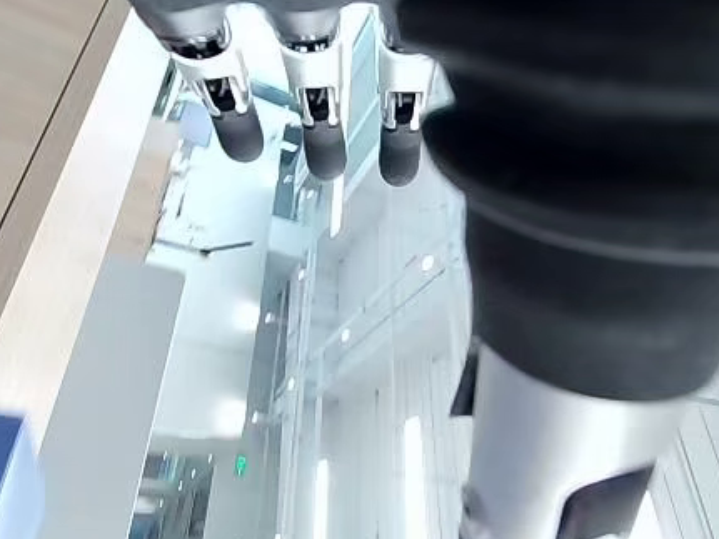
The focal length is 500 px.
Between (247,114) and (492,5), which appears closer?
(492,5)

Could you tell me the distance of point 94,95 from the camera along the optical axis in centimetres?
31.8

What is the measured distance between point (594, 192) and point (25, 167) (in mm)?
296

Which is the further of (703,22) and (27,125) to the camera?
(27,125)

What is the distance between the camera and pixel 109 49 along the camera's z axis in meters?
0.34

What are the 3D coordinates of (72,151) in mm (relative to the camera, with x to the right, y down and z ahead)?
(-165, -68, 301)

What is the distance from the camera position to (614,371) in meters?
0.12

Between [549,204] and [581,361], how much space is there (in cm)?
5.4

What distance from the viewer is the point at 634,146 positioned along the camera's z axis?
73 mm

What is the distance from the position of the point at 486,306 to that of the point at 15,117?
289 millimetres

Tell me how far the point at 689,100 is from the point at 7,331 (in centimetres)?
30.6

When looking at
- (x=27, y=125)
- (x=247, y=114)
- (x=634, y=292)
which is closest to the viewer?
(x=634, y=292)

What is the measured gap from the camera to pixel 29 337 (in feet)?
1.10

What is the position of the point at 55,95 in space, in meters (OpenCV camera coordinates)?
(-0.178, -0.102, 0.306)

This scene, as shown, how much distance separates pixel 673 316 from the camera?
10.8 cm

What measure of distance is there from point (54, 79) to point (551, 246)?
0.32 meters

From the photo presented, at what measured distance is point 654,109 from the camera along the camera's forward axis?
0.06 meters

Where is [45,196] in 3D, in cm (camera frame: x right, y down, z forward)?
(-16.7, -3.9, 28.0)

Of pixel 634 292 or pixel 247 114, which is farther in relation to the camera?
pixel 247 114

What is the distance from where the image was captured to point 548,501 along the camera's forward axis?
0.19 m

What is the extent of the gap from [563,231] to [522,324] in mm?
38

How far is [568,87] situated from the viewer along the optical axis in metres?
0.06

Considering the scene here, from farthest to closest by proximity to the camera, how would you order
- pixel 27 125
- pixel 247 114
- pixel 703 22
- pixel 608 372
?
pixel 27 125 > pixel 247 114 > pixel 608 372 > pixel 703 22
